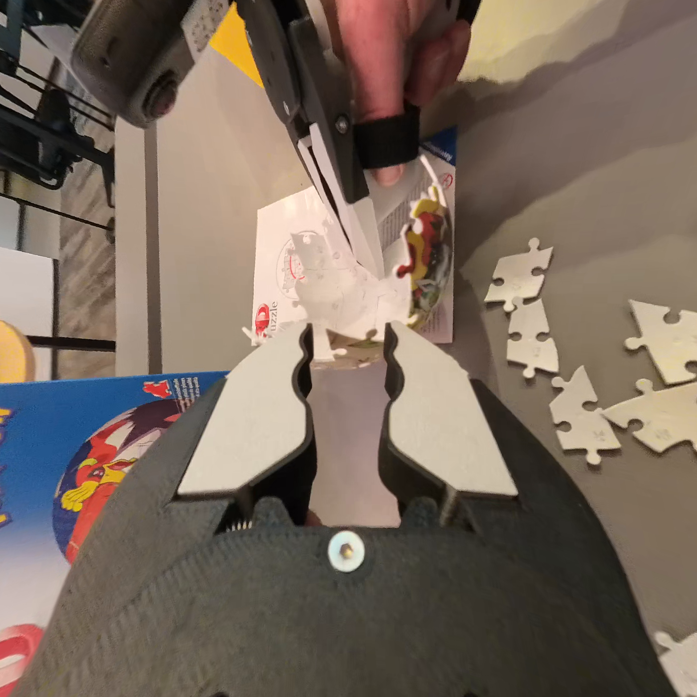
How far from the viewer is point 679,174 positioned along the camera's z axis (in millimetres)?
136

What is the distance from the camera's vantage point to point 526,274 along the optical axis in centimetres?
16.7

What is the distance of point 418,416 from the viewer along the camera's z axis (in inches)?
3.11

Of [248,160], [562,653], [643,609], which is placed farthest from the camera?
[248,160]

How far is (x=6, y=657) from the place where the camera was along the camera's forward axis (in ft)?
0.48

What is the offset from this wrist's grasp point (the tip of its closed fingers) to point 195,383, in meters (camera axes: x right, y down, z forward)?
(-0.123, 0.039, 0.091)

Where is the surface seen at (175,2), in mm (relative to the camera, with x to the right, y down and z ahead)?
(-71, -141, 119)

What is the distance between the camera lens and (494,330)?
0.577 ft

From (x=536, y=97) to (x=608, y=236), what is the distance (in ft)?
0.31

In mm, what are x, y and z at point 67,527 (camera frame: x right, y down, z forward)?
(-165, 105, 172)

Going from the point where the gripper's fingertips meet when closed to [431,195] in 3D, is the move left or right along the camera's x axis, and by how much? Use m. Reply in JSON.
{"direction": "right", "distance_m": 0.042}

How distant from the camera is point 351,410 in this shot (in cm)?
23.2

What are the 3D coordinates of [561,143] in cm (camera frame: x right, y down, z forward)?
(11.9, -11.4, 16.3)

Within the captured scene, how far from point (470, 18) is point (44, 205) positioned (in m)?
6.06

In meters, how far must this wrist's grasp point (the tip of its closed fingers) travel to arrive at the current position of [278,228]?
0.20

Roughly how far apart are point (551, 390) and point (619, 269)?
0.07m

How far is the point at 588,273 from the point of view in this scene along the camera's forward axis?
0.15 metres

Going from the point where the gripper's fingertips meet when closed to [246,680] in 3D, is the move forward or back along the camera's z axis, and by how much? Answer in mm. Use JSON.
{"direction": "back", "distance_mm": 106}

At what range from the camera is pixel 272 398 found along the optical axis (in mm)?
85

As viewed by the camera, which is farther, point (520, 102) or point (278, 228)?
point (278, 228)

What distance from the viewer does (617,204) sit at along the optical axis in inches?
5.81

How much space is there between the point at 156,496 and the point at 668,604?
0.21m

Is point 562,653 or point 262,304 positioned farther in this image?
point 262,304

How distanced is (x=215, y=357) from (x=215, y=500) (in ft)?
1.04

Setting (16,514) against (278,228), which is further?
(278,228)

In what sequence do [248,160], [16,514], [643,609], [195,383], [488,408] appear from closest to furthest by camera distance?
[488,408]
[643,609]
[16,514]
[195,383]
[248,160]

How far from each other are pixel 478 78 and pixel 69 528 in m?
0.38
